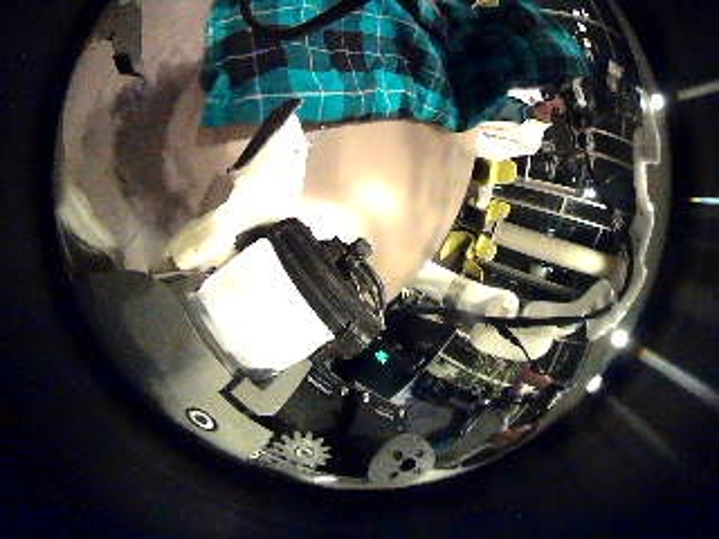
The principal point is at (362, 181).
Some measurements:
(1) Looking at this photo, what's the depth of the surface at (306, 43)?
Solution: 4.0in
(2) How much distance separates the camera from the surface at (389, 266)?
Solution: 10.6in
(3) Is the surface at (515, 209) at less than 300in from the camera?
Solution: yep
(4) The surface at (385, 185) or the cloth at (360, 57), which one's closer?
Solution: the cloth at (360, 57)
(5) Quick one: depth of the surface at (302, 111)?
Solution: 4.6in
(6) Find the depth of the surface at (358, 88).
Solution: 5.6in
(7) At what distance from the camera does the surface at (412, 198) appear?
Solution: 10.6in
